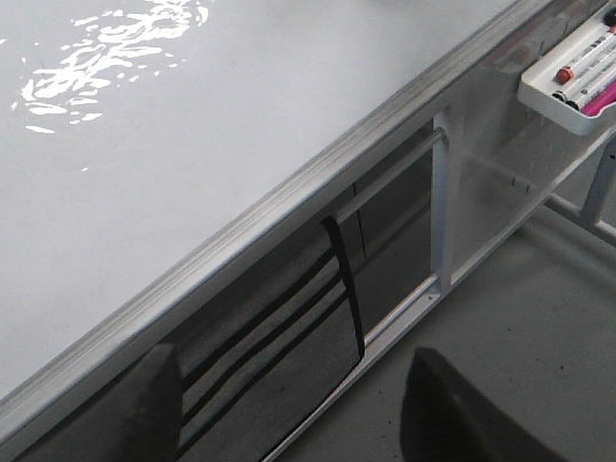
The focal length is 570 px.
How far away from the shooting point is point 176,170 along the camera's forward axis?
33.0 centimetres

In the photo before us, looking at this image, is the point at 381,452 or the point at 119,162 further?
the point at 381,452

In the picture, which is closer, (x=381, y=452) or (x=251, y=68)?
(x=251, y=68)

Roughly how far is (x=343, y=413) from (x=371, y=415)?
0.05 meters

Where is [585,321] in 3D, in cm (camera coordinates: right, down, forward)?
(54.4, 17.7, 114.7)

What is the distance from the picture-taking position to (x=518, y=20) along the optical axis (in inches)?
16.71

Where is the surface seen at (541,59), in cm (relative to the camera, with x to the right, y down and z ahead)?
(23.4, -17.2, 58.1)

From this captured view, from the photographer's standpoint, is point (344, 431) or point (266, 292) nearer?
point (266, 292)

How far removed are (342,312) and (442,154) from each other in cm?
18.2

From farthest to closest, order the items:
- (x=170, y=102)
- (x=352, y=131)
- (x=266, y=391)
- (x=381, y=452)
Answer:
(x=381, y=452) > (x=266, y=391) > (x=352, y=131) > (x=170, y=102)

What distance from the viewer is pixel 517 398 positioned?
1.08 m

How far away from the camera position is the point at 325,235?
1.583 feet

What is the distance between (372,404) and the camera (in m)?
1.11

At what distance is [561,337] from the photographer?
1.14 meters

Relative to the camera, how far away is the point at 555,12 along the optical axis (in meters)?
0.46

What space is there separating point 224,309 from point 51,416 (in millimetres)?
151

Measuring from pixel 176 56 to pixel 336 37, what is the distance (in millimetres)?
105

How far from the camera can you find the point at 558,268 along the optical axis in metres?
1.22

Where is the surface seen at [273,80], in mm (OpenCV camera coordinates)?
(-21, -92, 349)

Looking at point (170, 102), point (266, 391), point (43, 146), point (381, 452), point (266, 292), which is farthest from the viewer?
point (381, 452)

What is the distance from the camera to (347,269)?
0.53 m

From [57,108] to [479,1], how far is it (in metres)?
0.29

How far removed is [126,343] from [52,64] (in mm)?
157
